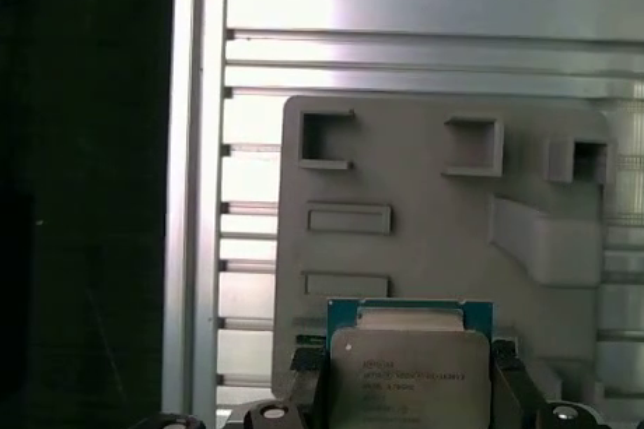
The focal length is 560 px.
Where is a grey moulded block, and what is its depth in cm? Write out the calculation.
Location: (559, 250)
Edges: (536, 280), (551, 216)
Size in pixels = sqrt((551 - 536)^2 + (280 - 216)^2) = 66 px
Physical size: about 2.8 cm
Depth = focal length * physical size / size in pixels = 560 * 2.8 / 66 = 23.8 cm
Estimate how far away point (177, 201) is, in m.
0.382
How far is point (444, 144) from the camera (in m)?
0.374
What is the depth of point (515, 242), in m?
0.305
